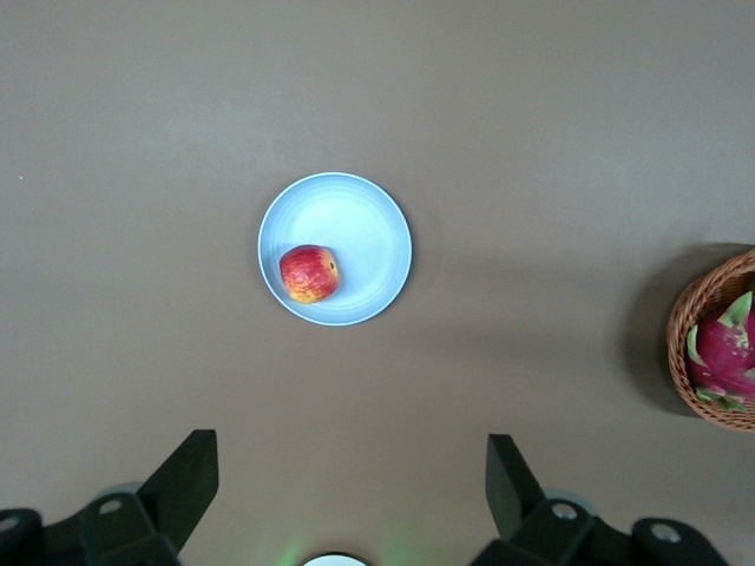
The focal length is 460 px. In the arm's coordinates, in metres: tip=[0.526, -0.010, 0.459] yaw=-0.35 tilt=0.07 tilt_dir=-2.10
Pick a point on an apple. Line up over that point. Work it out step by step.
Apple: pixel (310, 276)
Where the gripper would land: (377, 281)
Offset right in the picture ≈ -0.079 m
Offset up in the picture ≈ 0.017 m
Picture right, in the arm's axes = (cos(yaw), sin(yaw)) = (cos(-0.35), sin(-0.35)) = (0.939, -0.343)
Picture up, in the arm's axes = (-sin(yaw), cos(yaw)) = (0.343, 0.939)
Move = offset right * picture right + offset up * picture up = -0.079 * (0.939, -0.343) + 0.017 * (0.343, 0.939) = (-0.068, 0.043) m
New position = tip + move = (0.526, -0.010) + (-0.068, 0.043) = (0.458, 0.033) m
Distance to move = sqrt((-0.068)^2 + 0.043^2) = 0.080 m
Lined up before moving (within 0.02 m)? 0.080 >= 0.02, so no
